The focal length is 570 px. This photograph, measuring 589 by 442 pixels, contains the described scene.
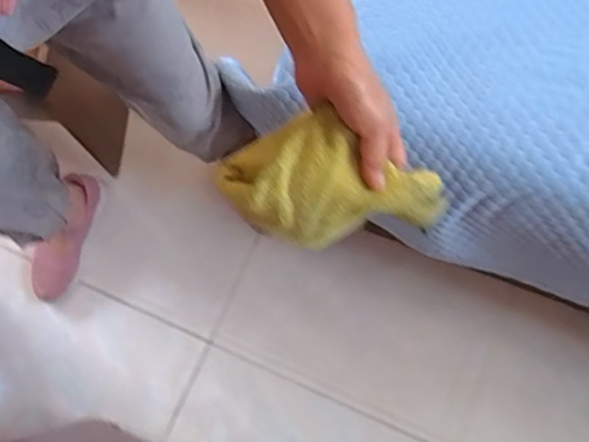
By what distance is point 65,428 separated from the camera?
109.5 centimetres

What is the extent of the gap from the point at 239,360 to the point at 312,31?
2.733ft

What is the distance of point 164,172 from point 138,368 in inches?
16.46

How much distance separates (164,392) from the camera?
3.696 ft

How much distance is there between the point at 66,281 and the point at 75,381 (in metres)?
0.202

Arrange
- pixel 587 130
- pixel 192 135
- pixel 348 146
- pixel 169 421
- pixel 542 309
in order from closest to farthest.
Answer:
1. pixel 348 146
2. pixel 587 130
3. pixel 192 135
4. pixel 169 421
5. pixel 542 309

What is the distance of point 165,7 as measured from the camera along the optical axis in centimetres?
65.2

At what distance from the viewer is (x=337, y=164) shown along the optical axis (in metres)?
0.486

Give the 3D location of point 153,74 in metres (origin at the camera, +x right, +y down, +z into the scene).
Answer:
(-0.171, -0.178, 0.680)

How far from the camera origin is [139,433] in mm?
1093

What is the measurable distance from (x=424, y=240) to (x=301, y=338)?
40.5cm

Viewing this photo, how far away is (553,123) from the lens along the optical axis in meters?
0.692

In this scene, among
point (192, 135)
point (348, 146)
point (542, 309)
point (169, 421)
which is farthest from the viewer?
point (542, 309)

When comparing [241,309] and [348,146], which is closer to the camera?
[348,146]

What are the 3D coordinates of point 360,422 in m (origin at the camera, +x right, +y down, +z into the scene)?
(0.129, 0.395, 1.121)

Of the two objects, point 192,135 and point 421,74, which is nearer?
point 421,74

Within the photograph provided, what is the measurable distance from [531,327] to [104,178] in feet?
3.188

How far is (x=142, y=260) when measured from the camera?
1.204 metres

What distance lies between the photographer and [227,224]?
3.981ft

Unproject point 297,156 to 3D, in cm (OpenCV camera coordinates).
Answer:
(0.2, -5.6, 49.1)

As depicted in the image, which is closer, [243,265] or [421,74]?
[421,74]

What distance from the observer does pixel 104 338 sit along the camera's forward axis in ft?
3.819

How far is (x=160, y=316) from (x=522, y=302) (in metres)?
0.764
